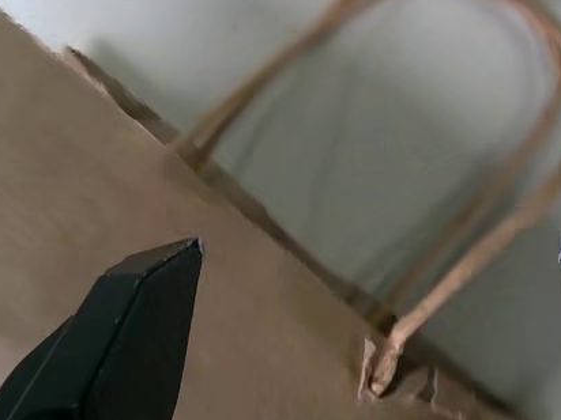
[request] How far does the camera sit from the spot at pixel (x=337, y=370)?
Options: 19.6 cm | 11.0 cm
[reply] 11.0 cm
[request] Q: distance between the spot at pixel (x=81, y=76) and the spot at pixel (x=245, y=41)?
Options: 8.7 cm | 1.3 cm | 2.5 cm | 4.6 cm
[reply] 4.6 cm
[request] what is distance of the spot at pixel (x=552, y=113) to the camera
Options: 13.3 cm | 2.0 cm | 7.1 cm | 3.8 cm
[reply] 13.3 cm
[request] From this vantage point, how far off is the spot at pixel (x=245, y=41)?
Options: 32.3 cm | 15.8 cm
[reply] 15.8 cm
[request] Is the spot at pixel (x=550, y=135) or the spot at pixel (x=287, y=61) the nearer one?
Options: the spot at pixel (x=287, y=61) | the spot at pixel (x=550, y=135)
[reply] the spot at pixel (x=550, y=135)
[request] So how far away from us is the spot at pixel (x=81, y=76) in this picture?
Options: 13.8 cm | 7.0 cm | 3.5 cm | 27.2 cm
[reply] 13.8 cm
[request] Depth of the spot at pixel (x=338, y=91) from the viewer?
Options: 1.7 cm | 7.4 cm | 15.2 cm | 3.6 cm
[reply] 15.2 cm
